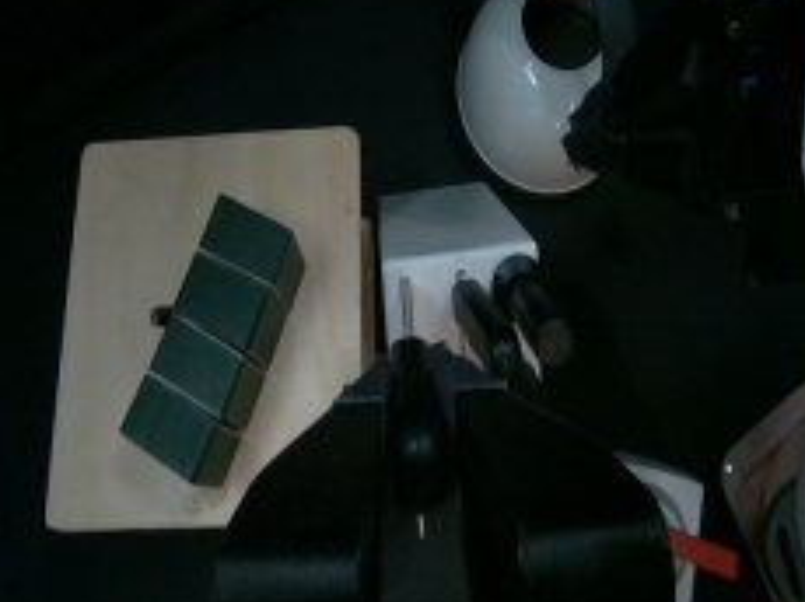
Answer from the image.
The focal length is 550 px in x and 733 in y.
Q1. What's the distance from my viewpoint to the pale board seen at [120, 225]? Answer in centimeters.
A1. 27.4 centimeters

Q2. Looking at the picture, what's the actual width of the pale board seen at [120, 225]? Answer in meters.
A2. 0.144 meters

